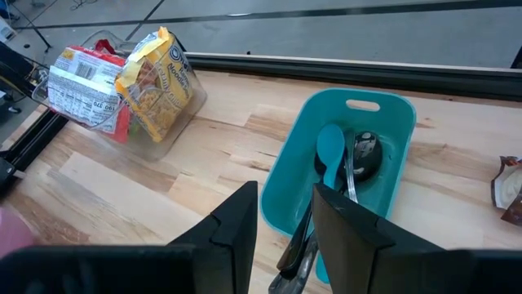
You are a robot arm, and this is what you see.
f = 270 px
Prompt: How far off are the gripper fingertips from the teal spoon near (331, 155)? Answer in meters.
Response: 0.178

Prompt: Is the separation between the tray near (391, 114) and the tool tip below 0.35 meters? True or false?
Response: true

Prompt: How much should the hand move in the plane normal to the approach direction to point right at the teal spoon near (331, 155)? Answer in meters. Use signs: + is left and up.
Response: -0.062, -0.048

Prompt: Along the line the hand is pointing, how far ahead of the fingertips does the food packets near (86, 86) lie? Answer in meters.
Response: 0.268

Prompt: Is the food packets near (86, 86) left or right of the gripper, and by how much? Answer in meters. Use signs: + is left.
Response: +0.250

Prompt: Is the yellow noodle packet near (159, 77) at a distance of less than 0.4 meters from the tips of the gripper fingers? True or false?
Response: true

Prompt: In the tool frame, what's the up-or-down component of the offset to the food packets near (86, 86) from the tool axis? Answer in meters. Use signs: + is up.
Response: +0.010

